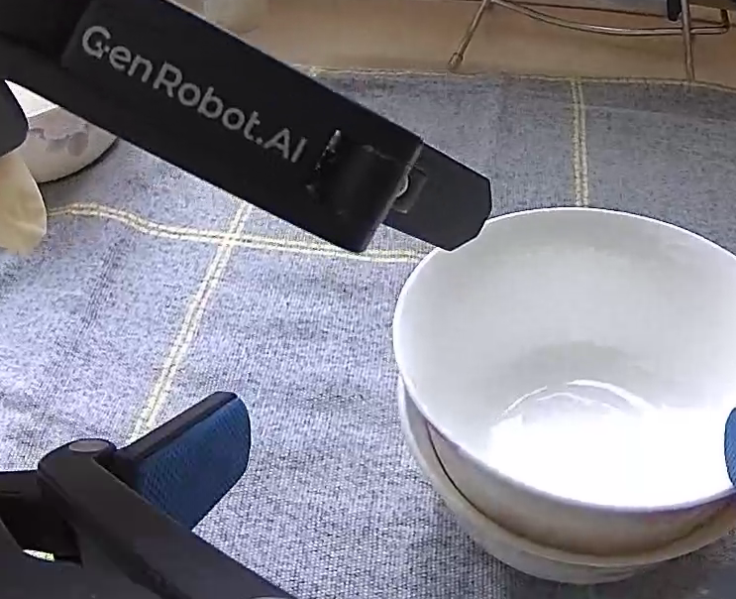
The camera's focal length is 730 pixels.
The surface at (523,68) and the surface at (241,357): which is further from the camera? surface at (523,68)
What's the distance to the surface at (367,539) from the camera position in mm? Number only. 218
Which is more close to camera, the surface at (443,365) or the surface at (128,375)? surface at (443,365)
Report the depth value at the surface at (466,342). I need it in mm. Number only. 194
